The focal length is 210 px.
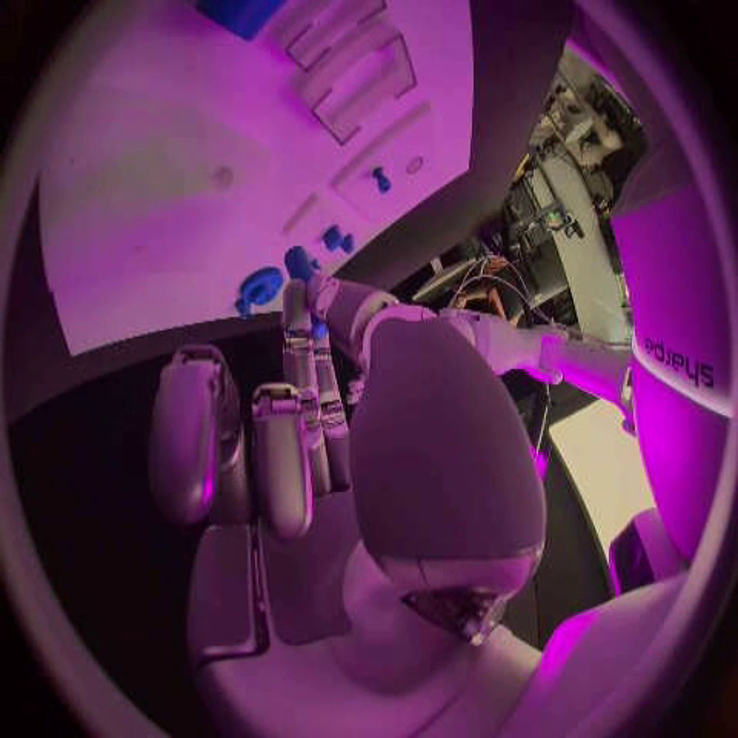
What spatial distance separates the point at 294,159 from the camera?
124mm

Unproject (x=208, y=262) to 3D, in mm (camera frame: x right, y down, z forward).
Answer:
(-153, -84, 159)

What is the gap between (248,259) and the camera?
0.649 ft

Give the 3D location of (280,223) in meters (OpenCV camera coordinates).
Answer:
(-0.086, -0.120, 0.183)

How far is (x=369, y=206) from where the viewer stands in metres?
0.230

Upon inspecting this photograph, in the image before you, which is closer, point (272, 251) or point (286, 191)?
point (286, 191)

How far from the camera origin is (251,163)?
0.347ft

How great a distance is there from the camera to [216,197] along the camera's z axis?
109 millimetres

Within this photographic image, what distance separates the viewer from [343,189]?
181mm

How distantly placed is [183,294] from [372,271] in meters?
0.395

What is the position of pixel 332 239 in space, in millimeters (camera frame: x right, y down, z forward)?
(-37, -125, 228)

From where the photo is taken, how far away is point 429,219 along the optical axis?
0.354m

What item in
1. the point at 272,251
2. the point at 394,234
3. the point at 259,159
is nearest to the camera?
the point at 259,159

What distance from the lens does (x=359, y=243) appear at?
30.9 centimetres

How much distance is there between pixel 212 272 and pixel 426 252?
535 mm

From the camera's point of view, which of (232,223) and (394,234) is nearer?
(232,223)

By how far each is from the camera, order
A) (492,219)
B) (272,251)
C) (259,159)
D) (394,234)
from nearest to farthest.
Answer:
1. (259,159)
2. (272,251)
3. (394,234)
4. (492,219)

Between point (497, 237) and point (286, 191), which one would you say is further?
point (497, 237)

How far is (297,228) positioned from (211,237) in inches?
3.68

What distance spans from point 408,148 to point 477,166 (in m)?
0.177

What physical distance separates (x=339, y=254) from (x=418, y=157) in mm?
170

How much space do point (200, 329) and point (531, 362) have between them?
2.233ft

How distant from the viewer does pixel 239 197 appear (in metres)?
0.124
